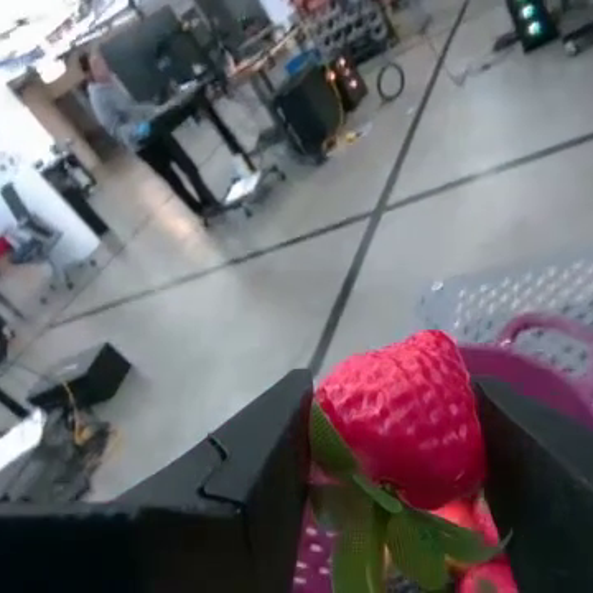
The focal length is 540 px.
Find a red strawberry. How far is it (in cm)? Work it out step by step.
Pixel: (396, 396)
Edges: (378, 352), (439, 504)
Size in pixels = √((439 - 378)² + (504 - 352)²) = 164 px
Real size ≈ 2.8 cm
Depth = focal length × real size / size in pixels = 540 × 2.8 / 164 = 9.2 cm
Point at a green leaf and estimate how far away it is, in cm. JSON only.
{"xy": [417, 554], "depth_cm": 8.8}
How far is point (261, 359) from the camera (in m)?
2.462
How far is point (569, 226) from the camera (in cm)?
204.7
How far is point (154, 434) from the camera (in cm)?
245.6
